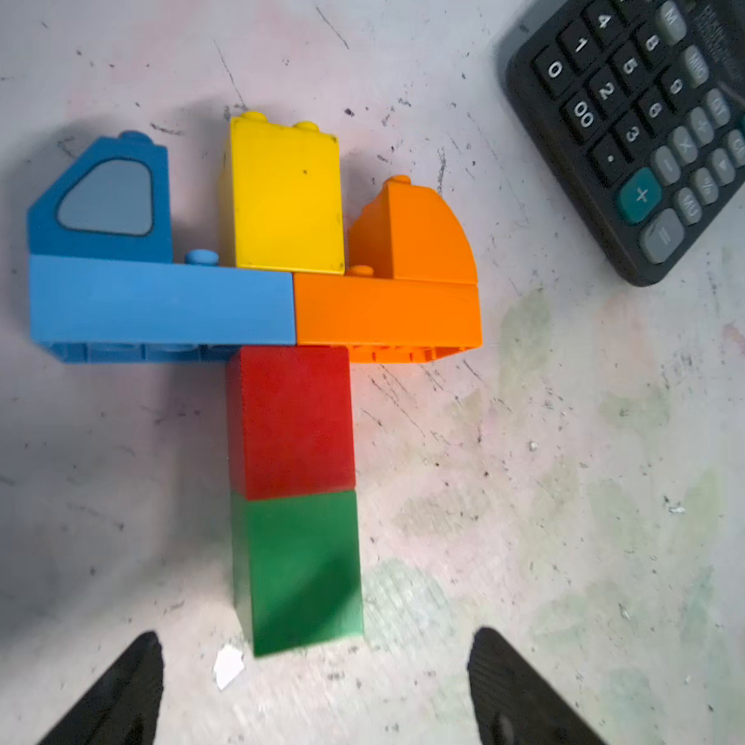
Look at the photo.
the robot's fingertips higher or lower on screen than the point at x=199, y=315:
lower
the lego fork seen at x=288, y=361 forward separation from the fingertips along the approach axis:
4.2 cm
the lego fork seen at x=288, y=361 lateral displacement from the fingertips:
0.7 cm to the left
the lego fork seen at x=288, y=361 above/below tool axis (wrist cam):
4.6 cm up
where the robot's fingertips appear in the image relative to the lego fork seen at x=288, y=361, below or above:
below
